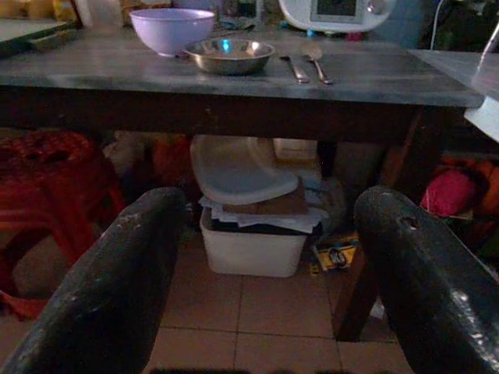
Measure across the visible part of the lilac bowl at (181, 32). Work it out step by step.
Real size ≈ 12.2 cm
Edge pixels: (136, 32), (210, 32)
Size in the image = 210 - 136 = 74 px
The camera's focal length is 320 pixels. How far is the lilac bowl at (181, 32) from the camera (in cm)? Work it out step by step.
Distance = focal length · real size / size in the image = 320 · 12.2 / 74 = 52.8 cm
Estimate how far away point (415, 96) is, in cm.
43.1
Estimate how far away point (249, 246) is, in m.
0.947
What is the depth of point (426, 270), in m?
0.064
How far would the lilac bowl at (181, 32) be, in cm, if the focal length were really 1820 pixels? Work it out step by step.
Distance = focal length · real size / size in the image = 1820 · 12.2 / 74 = 300.1 cm
